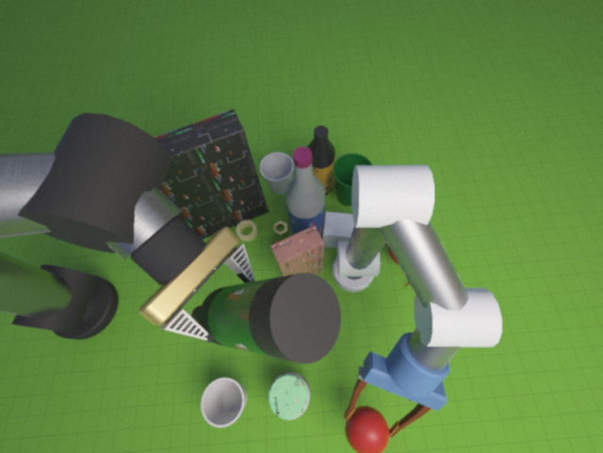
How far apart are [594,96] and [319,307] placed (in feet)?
3.671

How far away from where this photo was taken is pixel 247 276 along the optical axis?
0.398m

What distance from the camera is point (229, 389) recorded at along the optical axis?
619 mm

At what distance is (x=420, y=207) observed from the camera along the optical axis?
0.320 meters

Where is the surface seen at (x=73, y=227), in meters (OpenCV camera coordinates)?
(-0.214, 0.001, 0.292)

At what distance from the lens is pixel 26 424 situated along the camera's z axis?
0.613 meters

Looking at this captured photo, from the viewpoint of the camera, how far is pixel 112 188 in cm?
29.5

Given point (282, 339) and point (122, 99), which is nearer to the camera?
point (282, 339)

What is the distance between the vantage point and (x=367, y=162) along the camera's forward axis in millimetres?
705

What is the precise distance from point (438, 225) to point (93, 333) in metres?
0.813

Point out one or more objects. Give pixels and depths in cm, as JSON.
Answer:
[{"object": "bottle", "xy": [322, 157], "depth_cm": 65.6}, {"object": "cup", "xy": [277, 171], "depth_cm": 80.8}]

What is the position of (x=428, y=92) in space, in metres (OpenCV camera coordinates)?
(0.379, -0.401, 0.927)

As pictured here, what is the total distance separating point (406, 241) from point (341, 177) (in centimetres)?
45.3

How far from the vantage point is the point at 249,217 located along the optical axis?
30.08 inches

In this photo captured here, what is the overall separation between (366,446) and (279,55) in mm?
1067

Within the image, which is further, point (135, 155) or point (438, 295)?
point (438, 295)

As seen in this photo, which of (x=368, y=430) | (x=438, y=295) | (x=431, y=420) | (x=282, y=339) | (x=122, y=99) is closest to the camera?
(x=282, y=339)

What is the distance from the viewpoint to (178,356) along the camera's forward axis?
0.652m
